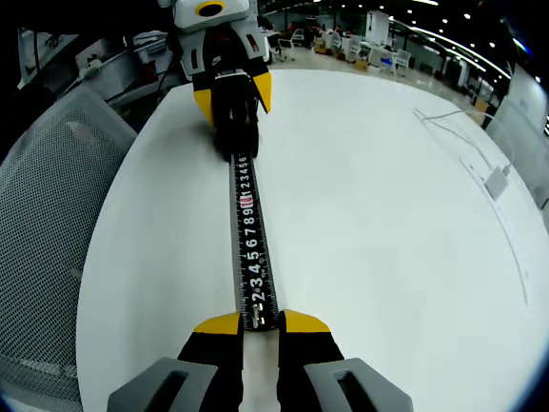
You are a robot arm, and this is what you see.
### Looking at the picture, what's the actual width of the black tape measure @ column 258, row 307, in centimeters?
2.5 centimeters

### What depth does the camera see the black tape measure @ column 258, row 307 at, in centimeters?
About 11.5 centimeters.

